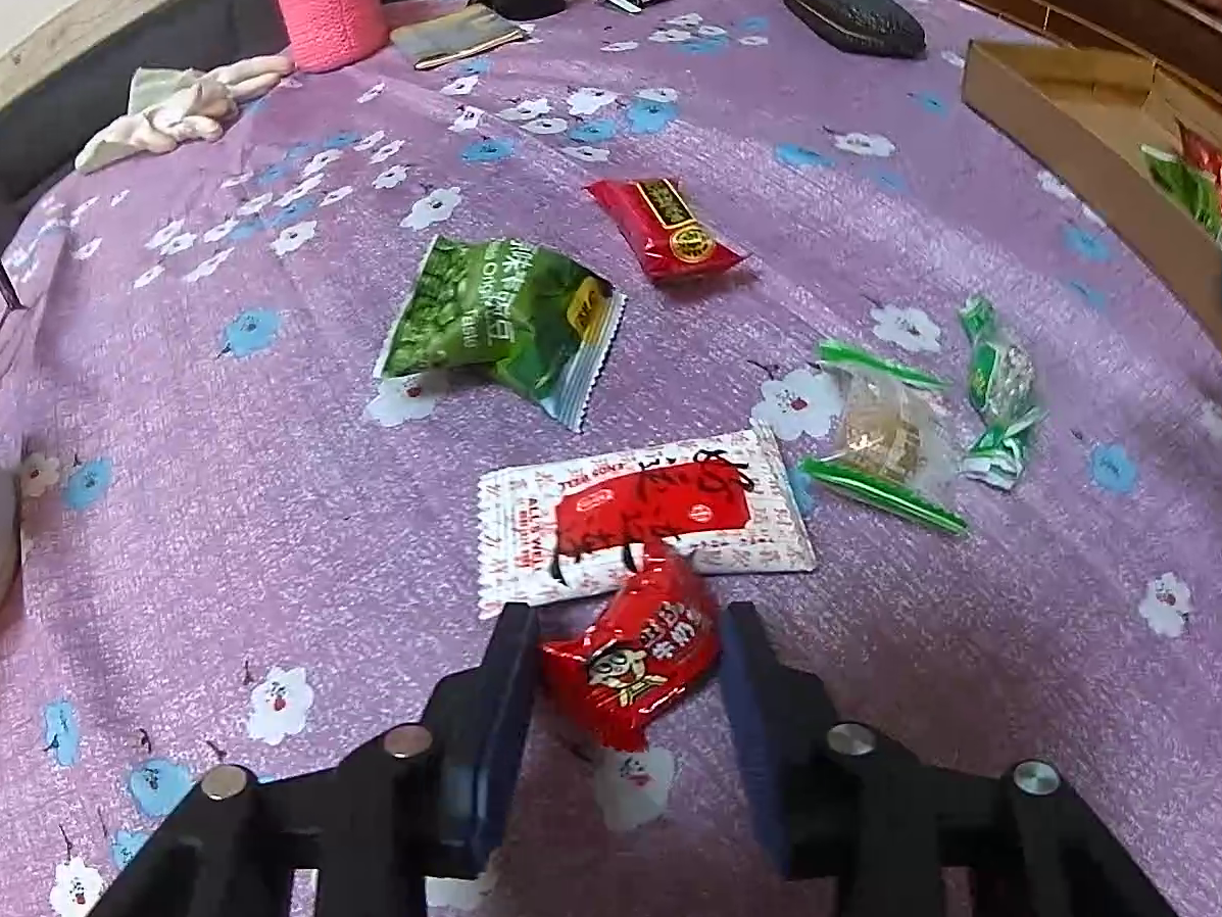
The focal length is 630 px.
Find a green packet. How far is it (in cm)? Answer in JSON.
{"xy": [517, 309], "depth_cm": 15.7}
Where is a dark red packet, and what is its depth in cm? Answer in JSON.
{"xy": [652, 212], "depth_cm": 19.2}
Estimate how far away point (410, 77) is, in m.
0.333
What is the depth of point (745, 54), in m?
0.317
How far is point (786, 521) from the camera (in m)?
0.139
